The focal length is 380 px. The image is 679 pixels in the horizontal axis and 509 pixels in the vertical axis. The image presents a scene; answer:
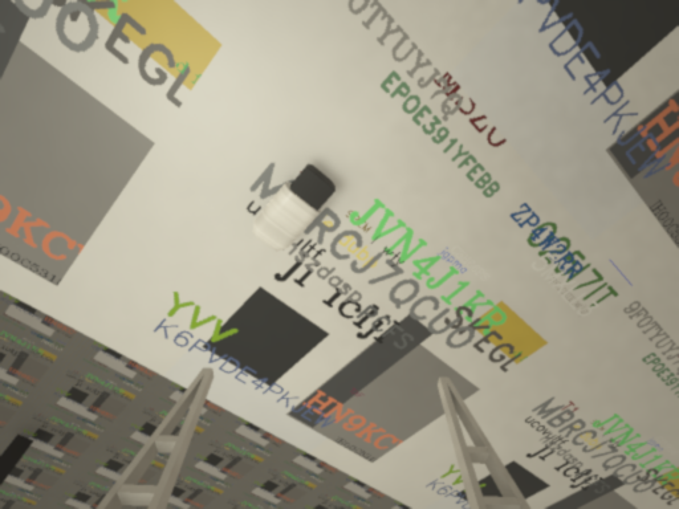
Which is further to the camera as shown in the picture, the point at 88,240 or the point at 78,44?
the point at 88,240

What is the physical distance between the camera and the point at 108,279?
0.880ft

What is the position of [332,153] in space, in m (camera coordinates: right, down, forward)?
(-0.004, -0.061, 0.232)

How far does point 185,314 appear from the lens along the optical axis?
0.28m

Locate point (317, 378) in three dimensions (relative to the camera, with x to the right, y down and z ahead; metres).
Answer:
(-0.018, 0.103, 0.320)

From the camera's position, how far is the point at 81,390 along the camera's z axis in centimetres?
159.2

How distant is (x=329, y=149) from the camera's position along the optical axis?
0.23 meters

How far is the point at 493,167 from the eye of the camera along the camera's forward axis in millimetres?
239

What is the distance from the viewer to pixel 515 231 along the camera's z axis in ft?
0.85

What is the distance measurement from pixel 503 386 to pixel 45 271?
36.5cm

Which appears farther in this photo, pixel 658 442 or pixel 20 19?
pixel 658 442

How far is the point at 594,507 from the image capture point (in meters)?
0.43

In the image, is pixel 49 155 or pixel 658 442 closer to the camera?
pixel 49 155

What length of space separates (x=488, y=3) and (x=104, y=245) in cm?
27.1

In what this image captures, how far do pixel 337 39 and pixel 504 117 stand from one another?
106 mm

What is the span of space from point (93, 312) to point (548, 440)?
41.4cm

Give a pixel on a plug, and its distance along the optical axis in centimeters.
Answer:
(293, 208), 23.1 centimeters

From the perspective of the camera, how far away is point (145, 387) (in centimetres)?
159.7
